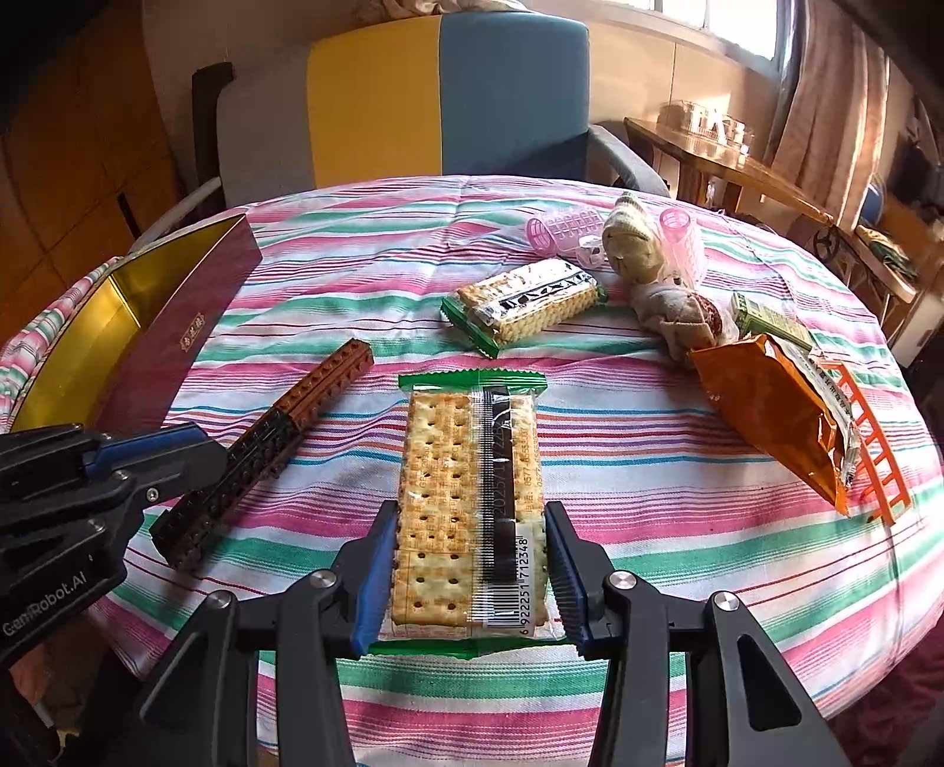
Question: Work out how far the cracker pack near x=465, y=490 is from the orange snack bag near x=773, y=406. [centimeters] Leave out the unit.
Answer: 15.4

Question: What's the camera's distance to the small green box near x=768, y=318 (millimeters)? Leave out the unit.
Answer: 186

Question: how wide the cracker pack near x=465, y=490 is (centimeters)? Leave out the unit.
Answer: 4.6

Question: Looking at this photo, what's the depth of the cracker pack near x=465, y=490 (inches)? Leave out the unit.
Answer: 4.4

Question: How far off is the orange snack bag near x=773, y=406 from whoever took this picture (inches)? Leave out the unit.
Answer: 5.2

